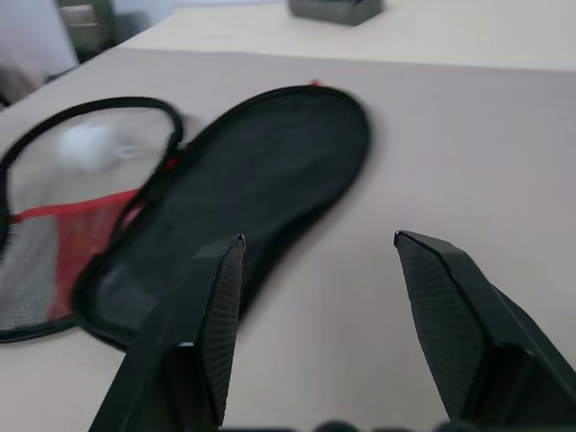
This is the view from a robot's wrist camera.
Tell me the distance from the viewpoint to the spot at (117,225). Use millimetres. 270 millimetres
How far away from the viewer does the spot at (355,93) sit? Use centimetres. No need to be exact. 33 centimetres
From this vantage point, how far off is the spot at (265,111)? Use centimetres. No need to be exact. 34 centimetres
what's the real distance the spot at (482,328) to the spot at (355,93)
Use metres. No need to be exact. 0.30 metres
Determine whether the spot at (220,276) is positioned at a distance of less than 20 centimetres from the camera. yes
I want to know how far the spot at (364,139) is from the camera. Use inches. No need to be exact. 11 inches
